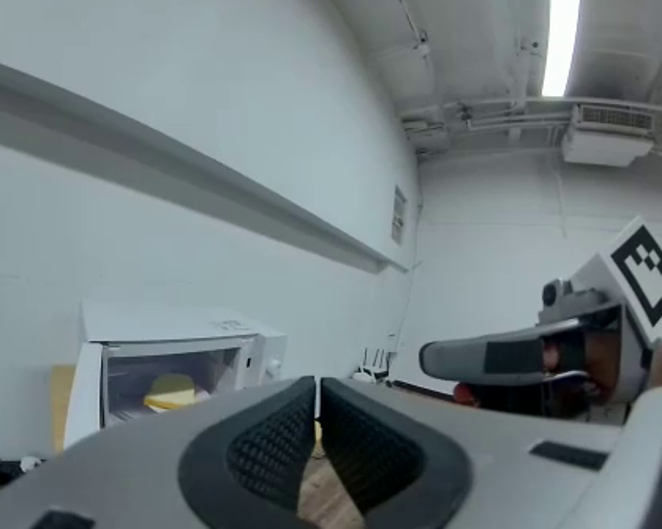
Operator: Can you tell how far the point at 484,367 is from the camera? Round it.
Robot: 0.13 m
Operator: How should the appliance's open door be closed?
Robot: Push it gently by its outer edge.
Operator: The spot seen at 174,392 — depth? Round it.
Robot: 0.46 m
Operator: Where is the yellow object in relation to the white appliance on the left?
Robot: The yellow object is inside the open white appliance.
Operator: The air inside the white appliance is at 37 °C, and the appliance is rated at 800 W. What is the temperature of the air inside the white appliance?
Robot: 37 °C
Operator: What's the depth of the point at 323,278 in this frame? Round it.
Robot: 1.64 m
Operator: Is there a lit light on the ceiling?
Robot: Yes, a long bright one.
